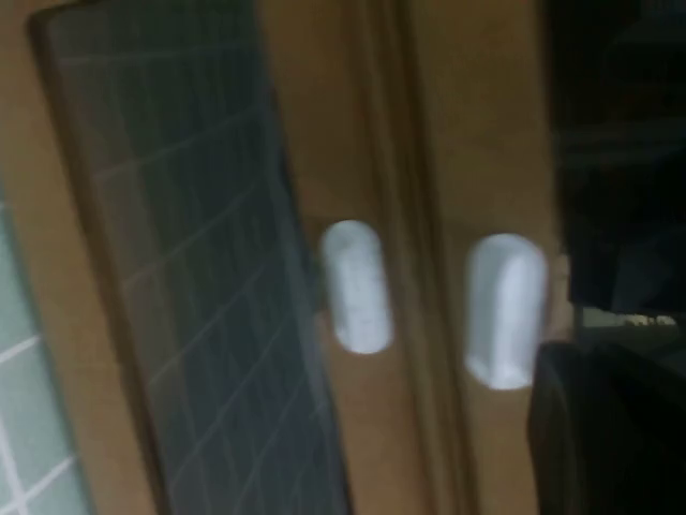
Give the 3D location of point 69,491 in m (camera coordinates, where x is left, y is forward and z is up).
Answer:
(0.101, 0.249, -0.087)

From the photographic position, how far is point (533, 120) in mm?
145

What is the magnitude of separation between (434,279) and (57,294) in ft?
0.423

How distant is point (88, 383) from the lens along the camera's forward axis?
0.225 meters

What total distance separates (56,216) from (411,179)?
0.389 ft

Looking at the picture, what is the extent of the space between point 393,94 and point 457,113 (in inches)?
0.60

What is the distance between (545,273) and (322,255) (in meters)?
0.055

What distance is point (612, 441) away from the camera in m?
0.076

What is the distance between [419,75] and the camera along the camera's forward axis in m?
0.148

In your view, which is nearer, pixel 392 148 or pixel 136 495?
pixel 392 148

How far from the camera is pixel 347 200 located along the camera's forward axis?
0.536 feet

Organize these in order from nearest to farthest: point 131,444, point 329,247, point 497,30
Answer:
point 497,30, point 329,247, point 131,444

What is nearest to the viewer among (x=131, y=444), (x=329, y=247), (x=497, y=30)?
(x=497, y=30)

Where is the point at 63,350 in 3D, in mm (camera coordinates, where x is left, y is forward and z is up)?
(92, 223, -29)

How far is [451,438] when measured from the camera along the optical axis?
17.8 cm

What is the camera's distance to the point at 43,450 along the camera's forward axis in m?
0.240

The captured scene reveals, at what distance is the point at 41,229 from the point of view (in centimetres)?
21.1

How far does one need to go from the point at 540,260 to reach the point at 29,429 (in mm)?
189

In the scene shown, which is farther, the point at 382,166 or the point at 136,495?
the point at 136,495

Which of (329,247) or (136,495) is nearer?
(329,247)

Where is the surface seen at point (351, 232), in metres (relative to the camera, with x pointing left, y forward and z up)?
(-0.004, 0.165, 0.008)

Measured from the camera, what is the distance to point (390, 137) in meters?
0.155
